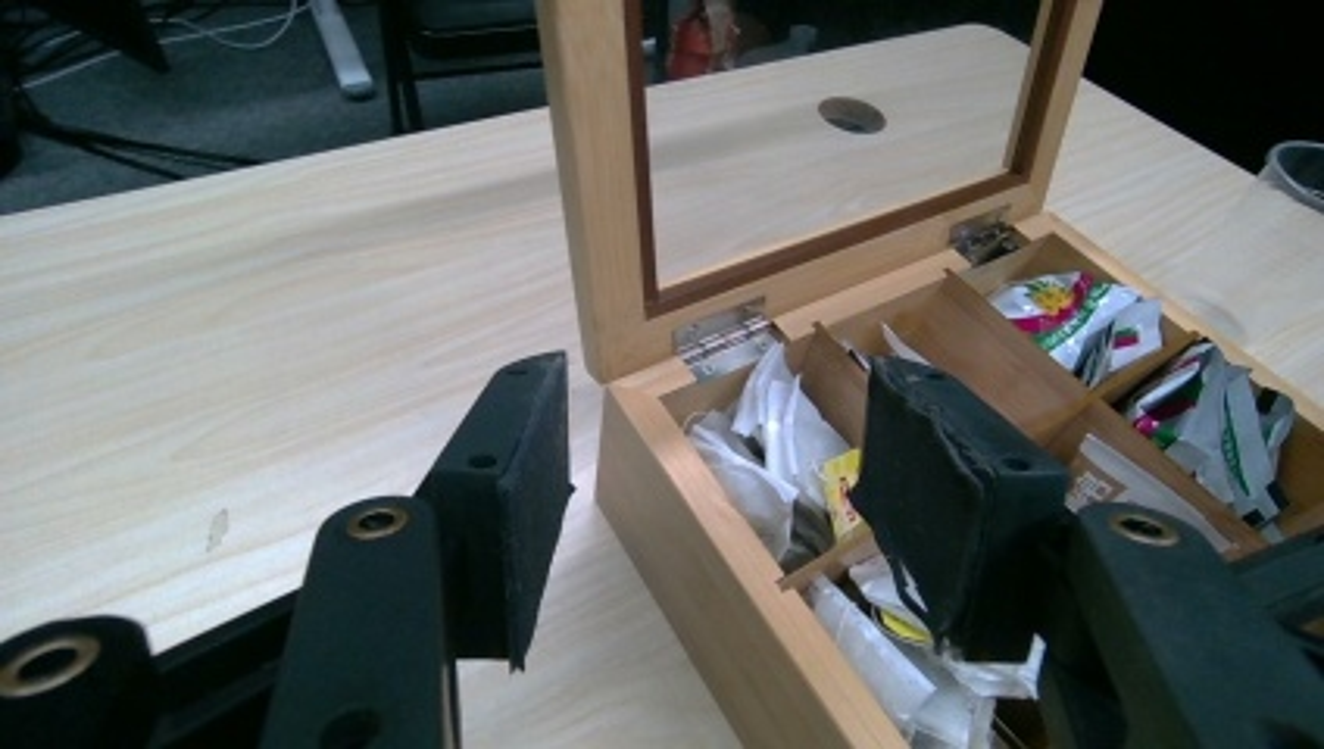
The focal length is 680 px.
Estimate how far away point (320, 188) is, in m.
0.369
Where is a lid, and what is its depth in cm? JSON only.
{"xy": [769, 179], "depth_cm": 22.8}
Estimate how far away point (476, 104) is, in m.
1.558
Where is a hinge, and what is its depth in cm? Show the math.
Location: (722, 341)
Opposite edges: (715, 317), (735, 366)
Span in pixels = √((735 - 715)² + (366 - 317)²) = 53 px
Actual span ≈ 1.8 cm
Distance = focal length · actual span / span in pixels = 680 · 1.8 / 53 = 23.1 cm
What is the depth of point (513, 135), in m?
0.423
